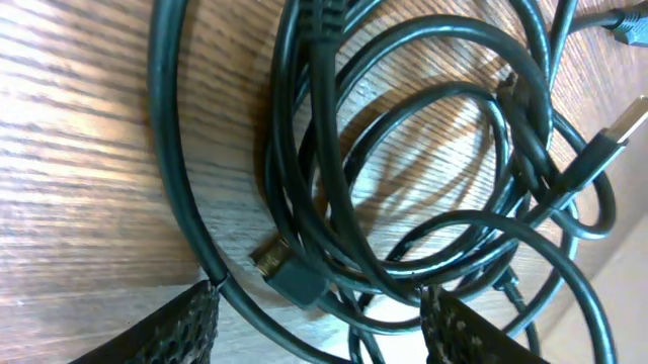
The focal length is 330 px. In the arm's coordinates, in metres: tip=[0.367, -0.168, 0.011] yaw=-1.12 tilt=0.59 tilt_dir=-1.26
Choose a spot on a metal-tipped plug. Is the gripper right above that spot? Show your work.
Metal-tipped plug: at (287, 272)
Spot straight below the gripper: (295, 266)
Gap right in the image ≈ -0.002 m
Gap up in the image ≈ -0.002 m
Image right, in the arm's axes = (cos(yaw), sin(yaw)) = (cos(-1.12), sin(-1.12)) = (0.436, -0.900)
Image up, in the arm's axes = (-sin(yaw), cos(yaw)) = (0.900, 0.436)
Move = gap right × image right + gap up × image up = -0.002 × (0.436, -0.900) + (-0.002) × (0.900, 0.436) = (-0.003, 0.001) m
New position = tip + move = (0.367, -0.168) + (-0.003, 0.001) = (0.364, -0.167) m
Length of the move = √((-0.003)² + 0.001²) = 0.003 m
Lined up (within 0.02 m)? 0.003 < 0.02, so yes
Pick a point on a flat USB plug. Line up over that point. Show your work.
Flat USB plug: at (611, 150)
Spot straight below the gripper: (295, 266)
Gap right in the image ≈ 0.091 m
Gap up in the image ≈ 0.035 m
Image right, in the arm's axes = (cos(yaw), sin(yaw)) = (cos(-1.12), sin(-1.12)) = (0.436, -0.900)
Image up, in the arm's axes = (-sin(yaw), cos(yaw)) = (0.900, 0.436)
Move = gap right × image right + gap up × image up = 0.091 × (0.436, -0.900) + 0.035 × (0.900, 0.436) = (0.071, -0.067) m
New position = tip + move = (0.367, -0.168) + (0.071, -0.067) = (0.438, -0.235) m
Length of the move = √(0.071² + (-0.067)²) = 0.098 m
Lined up to begin with (within 0.02 m)? 0.098 ≥ 0.02, so no
